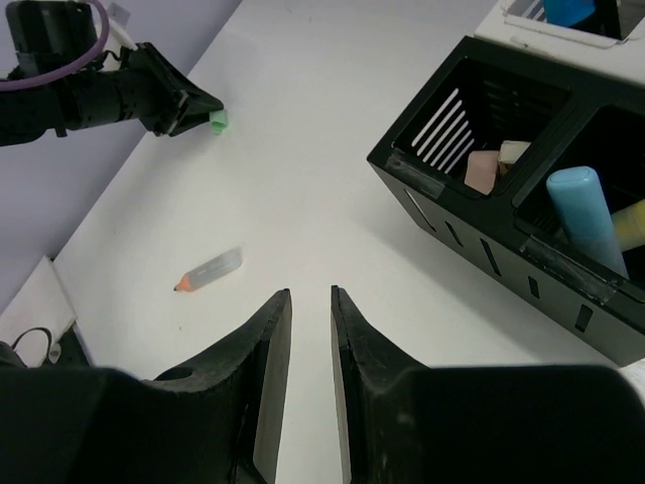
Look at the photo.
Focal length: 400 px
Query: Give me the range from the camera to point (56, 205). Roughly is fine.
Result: 667 millimetres.
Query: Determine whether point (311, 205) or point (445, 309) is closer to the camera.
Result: Point (445, 309).
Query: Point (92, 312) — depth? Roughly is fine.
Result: 577 millimetres.
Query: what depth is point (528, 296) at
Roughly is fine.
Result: 279 millimetres.
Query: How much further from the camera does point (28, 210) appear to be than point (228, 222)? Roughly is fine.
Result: 146 millimetres.
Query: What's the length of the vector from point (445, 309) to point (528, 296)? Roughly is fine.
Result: 72 millimetres.
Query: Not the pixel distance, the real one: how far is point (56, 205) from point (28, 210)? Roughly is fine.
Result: 40 millimetres.
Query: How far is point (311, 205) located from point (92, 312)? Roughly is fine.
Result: 381 millimetres.
